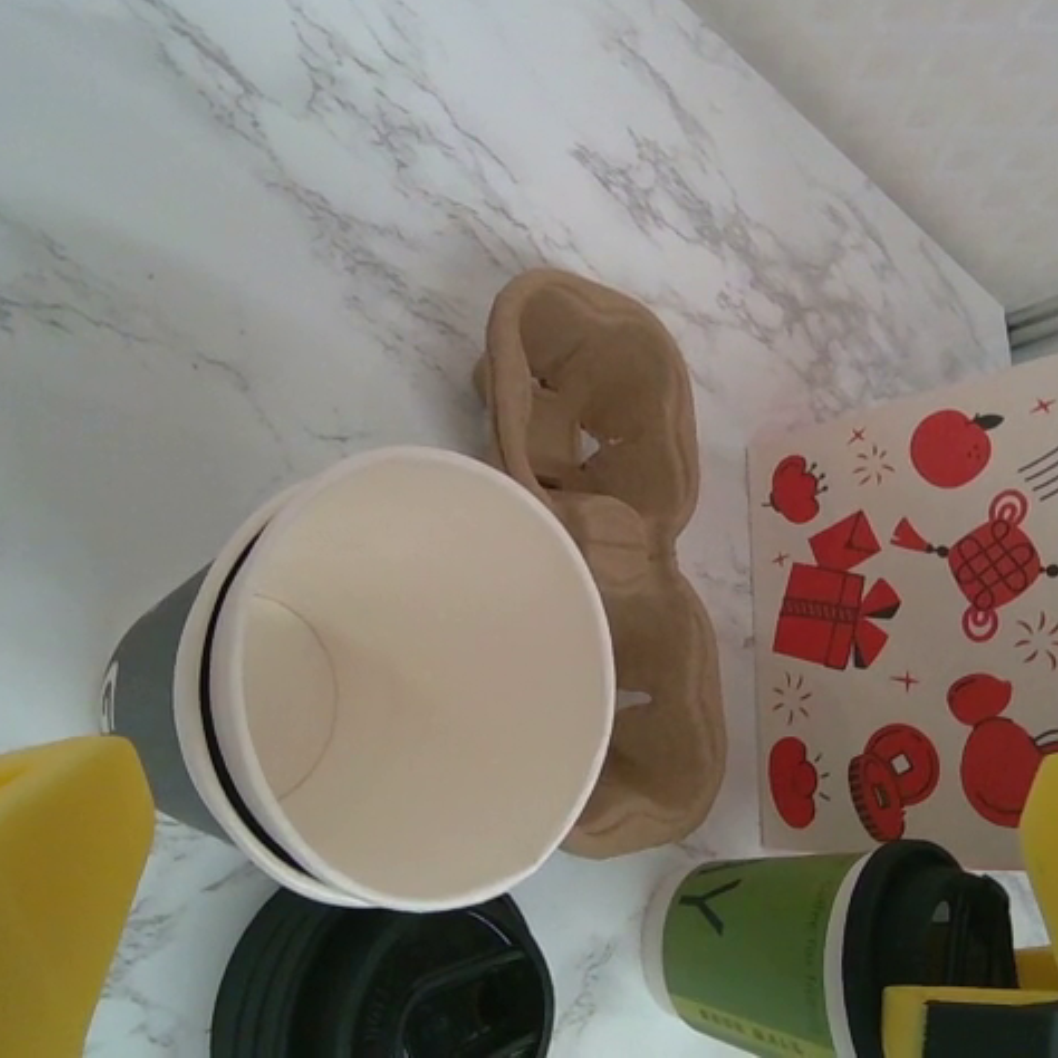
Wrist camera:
For my lab report, what is the width of the lidless cup? -> 9.0 cm.
what depth is the lidless cup at -> 23.8 cm.
